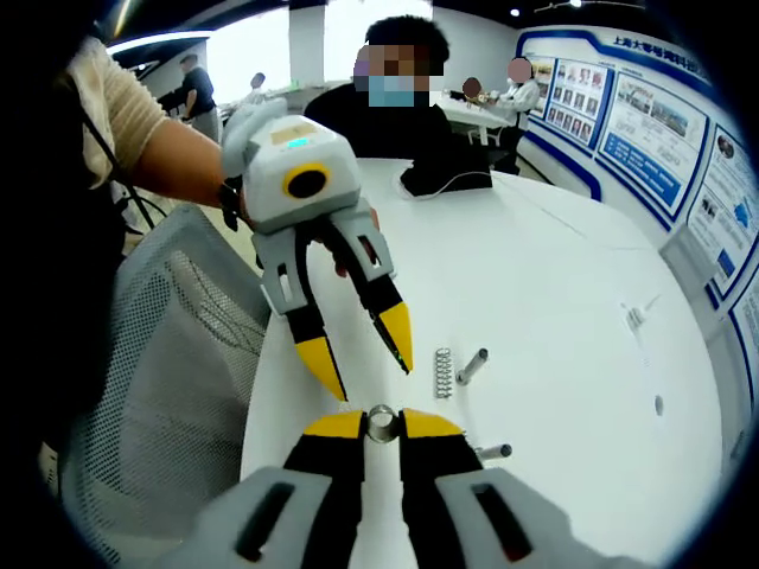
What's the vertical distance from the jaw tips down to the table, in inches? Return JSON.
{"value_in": 4.1}
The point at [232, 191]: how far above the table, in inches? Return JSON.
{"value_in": 5.8}
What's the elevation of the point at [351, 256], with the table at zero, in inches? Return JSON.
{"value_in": 4.8}
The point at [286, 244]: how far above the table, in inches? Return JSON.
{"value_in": 5.2}
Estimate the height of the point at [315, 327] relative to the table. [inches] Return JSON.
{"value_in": 4.1}
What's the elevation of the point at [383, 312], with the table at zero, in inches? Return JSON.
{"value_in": 4.1}
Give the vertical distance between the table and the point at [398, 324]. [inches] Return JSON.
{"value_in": 3.9}
